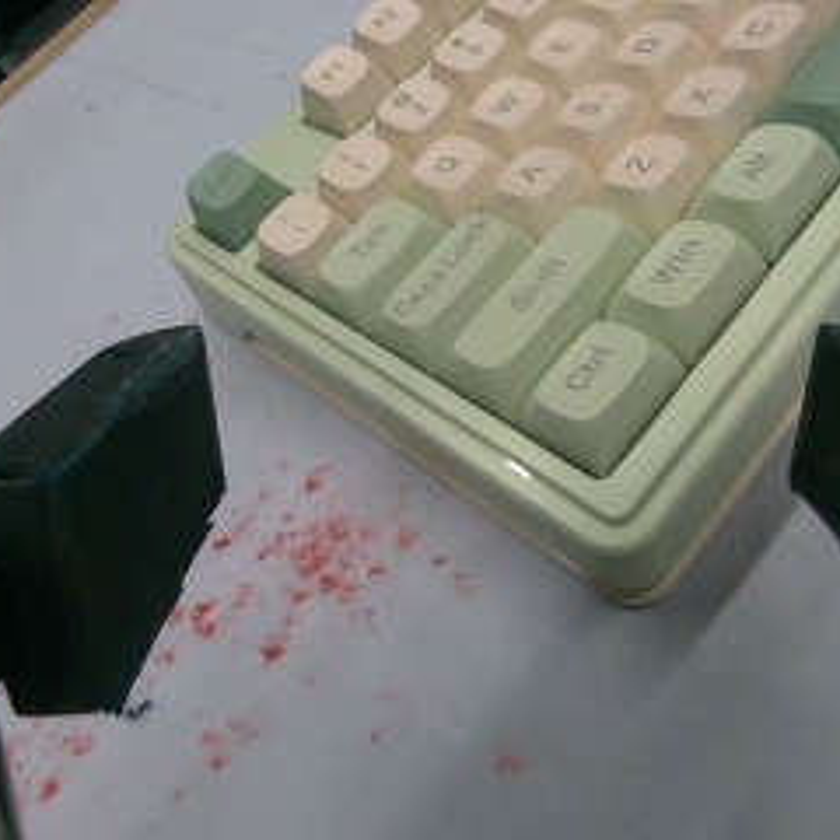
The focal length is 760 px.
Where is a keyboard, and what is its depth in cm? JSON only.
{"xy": [537, 236], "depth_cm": 14.1}
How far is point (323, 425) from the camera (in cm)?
17.3
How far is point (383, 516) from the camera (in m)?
0.154
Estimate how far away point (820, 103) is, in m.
0.129
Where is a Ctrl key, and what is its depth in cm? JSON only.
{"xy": [607, 390], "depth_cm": 11.5}
